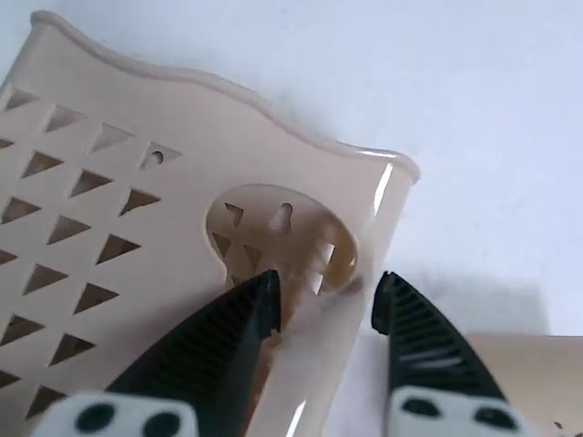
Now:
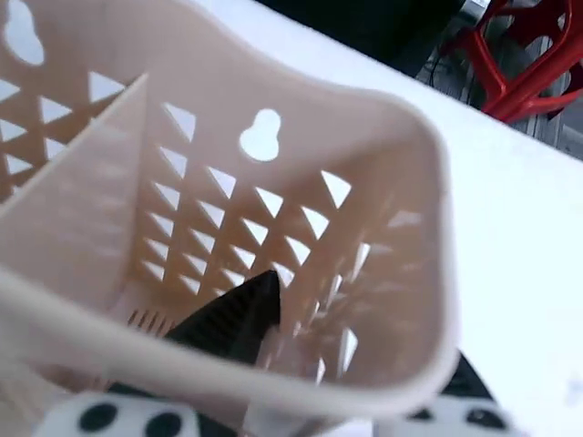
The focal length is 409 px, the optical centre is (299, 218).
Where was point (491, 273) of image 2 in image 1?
out of view
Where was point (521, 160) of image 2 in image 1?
out of view
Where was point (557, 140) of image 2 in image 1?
out of view
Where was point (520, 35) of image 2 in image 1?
out of view
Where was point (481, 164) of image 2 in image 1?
out of view
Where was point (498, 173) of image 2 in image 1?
out of view
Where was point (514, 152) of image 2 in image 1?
out of view
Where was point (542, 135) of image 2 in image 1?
out of view
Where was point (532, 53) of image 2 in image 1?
out of view
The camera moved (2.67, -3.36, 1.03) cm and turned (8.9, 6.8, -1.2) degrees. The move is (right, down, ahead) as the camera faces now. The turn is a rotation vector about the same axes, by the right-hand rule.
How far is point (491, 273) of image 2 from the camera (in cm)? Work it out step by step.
In image 1: out of view, so can't triangulate
Depth by eye ≈ 24.4 cm
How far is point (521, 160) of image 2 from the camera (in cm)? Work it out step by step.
In image 1: out of view, so can't triangulate
Depth by eye ≈ 26.8 cm
